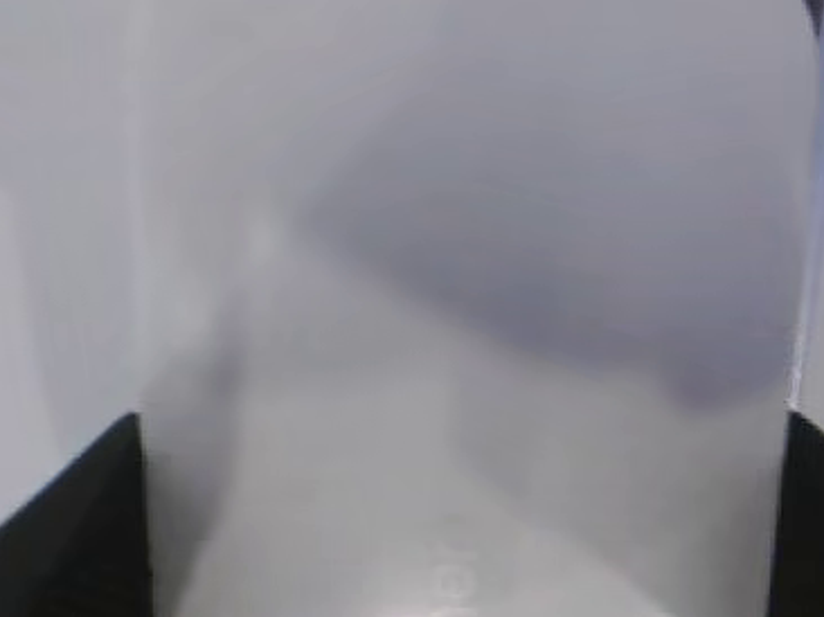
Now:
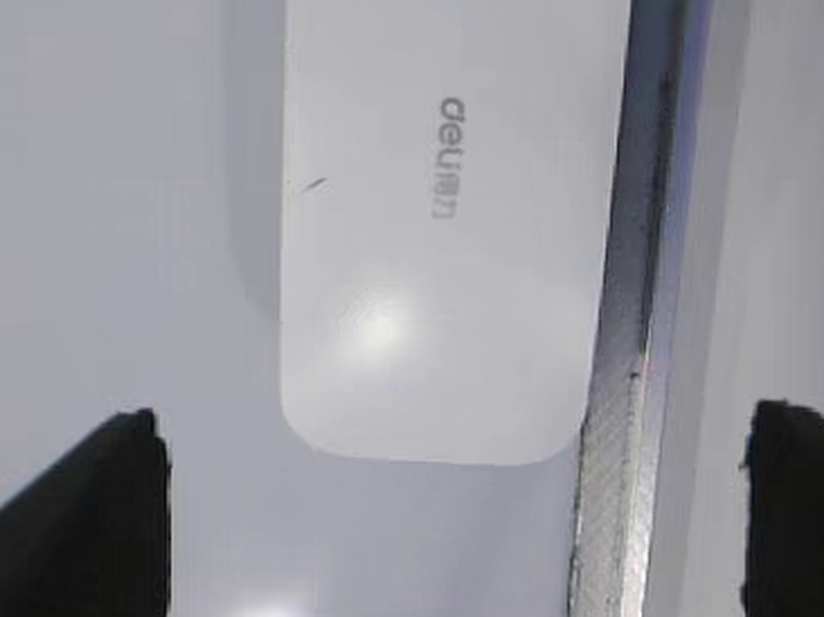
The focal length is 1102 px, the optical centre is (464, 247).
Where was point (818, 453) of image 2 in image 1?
on the gripper
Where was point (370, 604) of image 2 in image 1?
out of view
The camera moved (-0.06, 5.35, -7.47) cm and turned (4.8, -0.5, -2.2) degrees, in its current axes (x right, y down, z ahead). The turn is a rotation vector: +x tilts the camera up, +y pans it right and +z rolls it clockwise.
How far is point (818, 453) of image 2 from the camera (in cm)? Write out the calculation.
In image 1: it moves with the camera, so can't triangulate
Depth ≈ 10.4 cm
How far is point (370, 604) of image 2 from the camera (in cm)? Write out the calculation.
In image 1: out of view, so can't triangulate
Depth ≈ 26.8 cm
